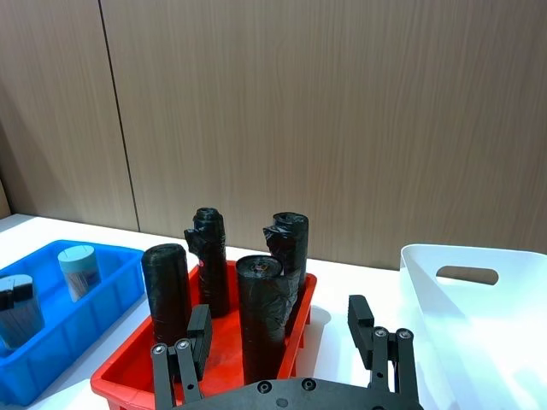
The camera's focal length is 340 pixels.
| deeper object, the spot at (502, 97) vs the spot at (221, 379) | the spot at (502, 97) |
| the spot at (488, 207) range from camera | 52 cm |
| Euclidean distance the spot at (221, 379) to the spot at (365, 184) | 37 cm |
